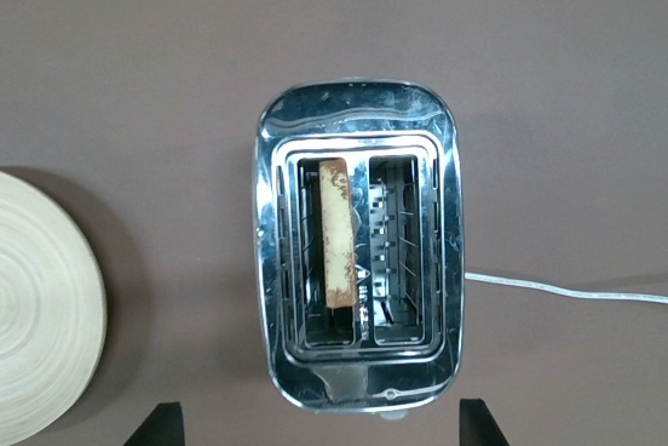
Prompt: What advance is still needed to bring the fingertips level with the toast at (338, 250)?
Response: 16.4 cm

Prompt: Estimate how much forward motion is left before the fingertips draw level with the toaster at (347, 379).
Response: 18.2 cm

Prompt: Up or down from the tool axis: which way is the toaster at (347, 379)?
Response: Down

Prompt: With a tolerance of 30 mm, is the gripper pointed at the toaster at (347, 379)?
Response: No

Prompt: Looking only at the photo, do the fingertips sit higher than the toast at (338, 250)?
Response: No

